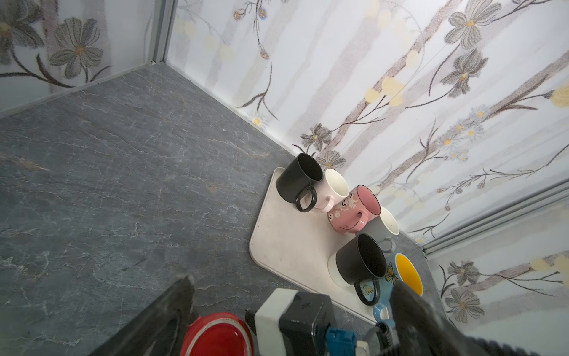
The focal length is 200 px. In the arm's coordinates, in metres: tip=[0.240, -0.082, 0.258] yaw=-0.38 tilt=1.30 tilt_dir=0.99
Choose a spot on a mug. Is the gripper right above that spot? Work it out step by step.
Mug: pixel (217, 336)
Where the gripper would land: (168, 347)
Error right in the image ≈ 0.029 m
Error up in the image ≈ 0.004 m
Image right, in the arm's axes = (cos(yaw), sin(yaw)) = (cos(-0.38), sin(-0.38)) = (0.929, -0.371)
Image up, in the arm's axes = (-sin(yaw), cos(yaw)) = (0.371, 0.929)
Move = error right * image right + error up * image up = 0.029 * (0.929, -0.371) + 0.004 * (0.371, 0.929) = (0.028, -0.007) m
Goal = tip + move = (0.240, -0.082) + (0.028, -0.007) = (0.268, -0.089) m
Length of the move = sqrt(0.028^2 + (-0.007)^2) = 0.029 m
Lined up (within 0.02 m)? 0.029 >= 0.02, so no
